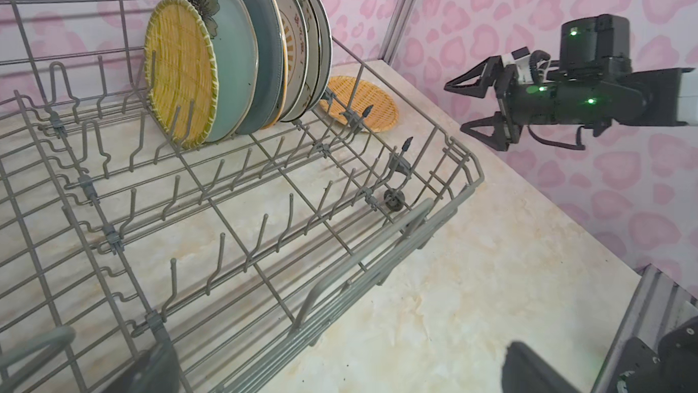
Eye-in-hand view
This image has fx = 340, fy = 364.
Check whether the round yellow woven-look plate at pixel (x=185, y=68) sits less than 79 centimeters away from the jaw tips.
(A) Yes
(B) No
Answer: A
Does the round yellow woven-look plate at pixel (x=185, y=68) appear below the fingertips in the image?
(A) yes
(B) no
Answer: B
